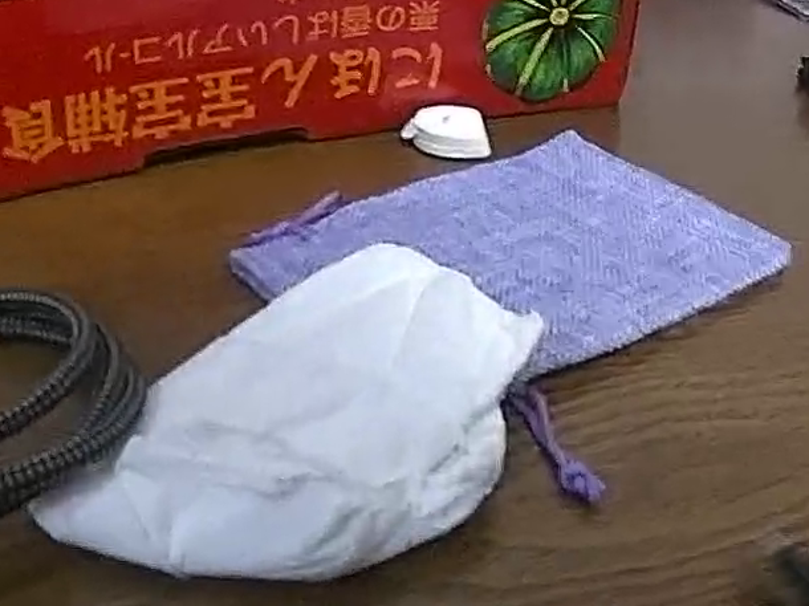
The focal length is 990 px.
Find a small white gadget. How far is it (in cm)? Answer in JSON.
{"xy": [444, 127], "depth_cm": 32.3}
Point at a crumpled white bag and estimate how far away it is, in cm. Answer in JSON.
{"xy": [322, 426], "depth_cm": 19.6}
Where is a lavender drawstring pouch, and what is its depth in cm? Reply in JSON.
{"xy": [561, 234], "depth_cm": 28.1}
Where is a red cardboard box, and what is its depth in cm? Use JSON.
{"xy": [190, 101], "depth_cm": 29.7}
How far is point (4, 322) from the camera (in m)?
0.227
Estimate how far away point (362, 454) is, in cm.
19.0
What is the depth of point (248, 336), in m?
0.221
